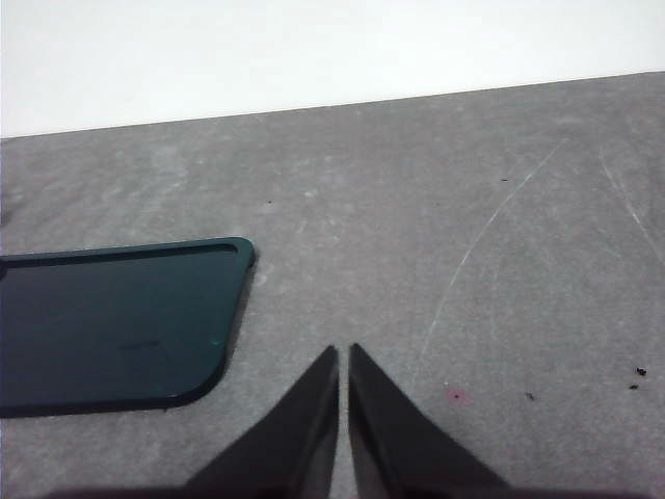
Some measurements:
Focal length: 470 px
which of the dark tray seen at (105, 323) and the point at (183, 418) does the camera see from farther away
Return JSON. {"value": "dark tray seen at (105, 323)"}
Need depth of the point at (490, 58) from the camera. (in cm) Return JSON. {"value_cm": 64.9}
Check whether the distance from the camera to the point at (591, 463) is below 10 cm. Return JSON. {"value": false}
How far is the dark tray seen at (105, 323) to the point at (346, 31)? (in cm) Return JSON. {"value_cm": 48.8}
